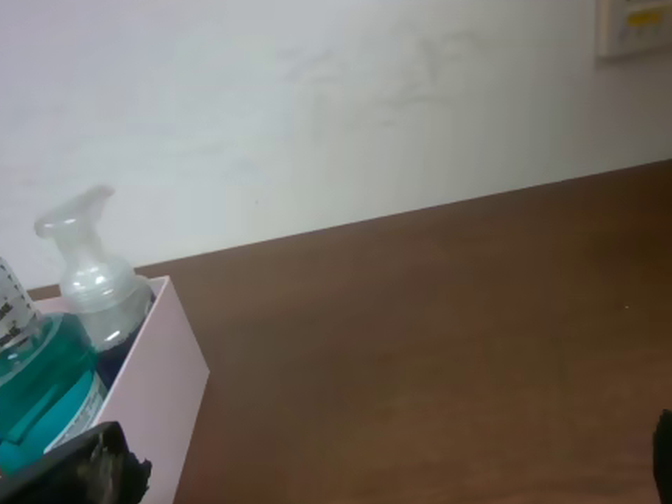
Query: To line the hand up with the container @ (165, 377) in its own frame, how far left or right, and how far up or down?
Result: left by 5.4 in and down by 5.4 in
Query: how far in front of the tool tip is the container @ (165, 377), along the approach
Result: 7.9 in
